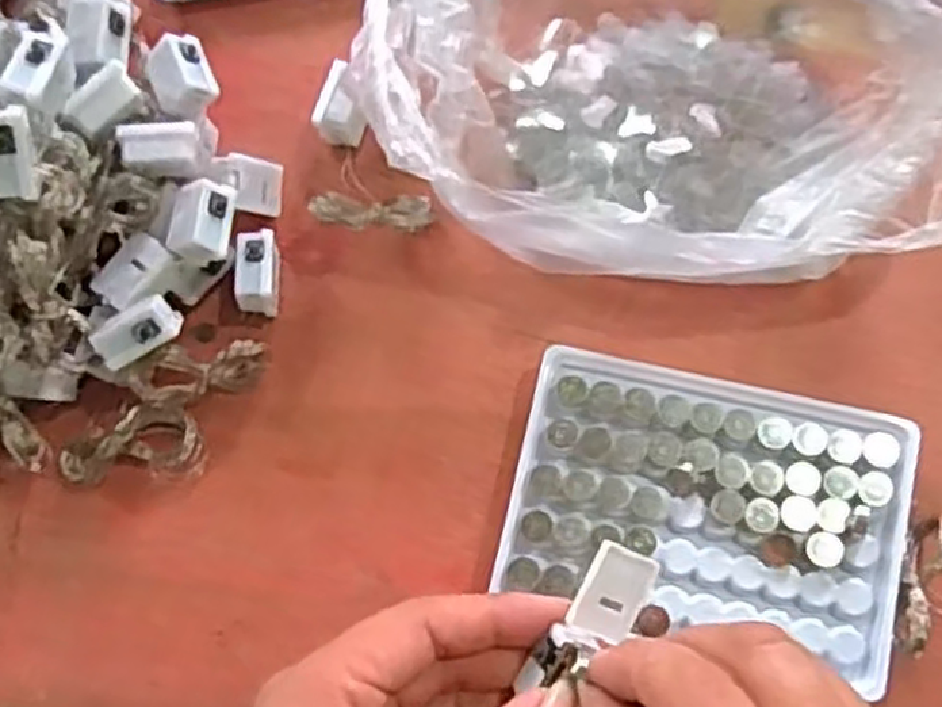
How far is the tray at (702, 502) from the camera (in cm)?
33.5
